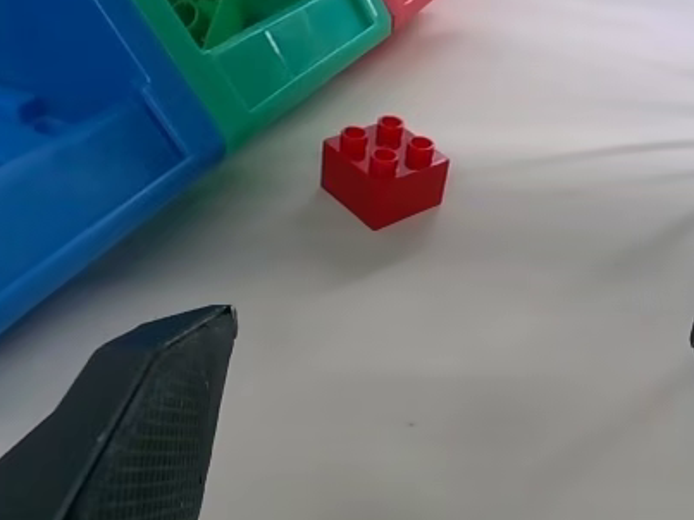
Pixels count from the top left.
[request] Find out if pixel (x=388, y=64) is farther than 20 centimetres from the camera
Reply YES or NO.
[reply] YES
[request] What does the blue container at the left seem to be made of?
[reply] It seems to be made of plastic.
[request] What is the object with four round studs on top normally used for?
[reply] Building things in play
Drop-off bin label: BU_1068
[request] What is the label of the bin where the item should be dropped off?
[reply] BU_1068
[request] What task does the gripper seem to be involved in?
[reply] It seems to be picking up toy bricks and sorting them into bins.
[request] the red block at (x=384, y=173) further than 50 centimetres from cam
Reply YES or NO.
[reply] NO
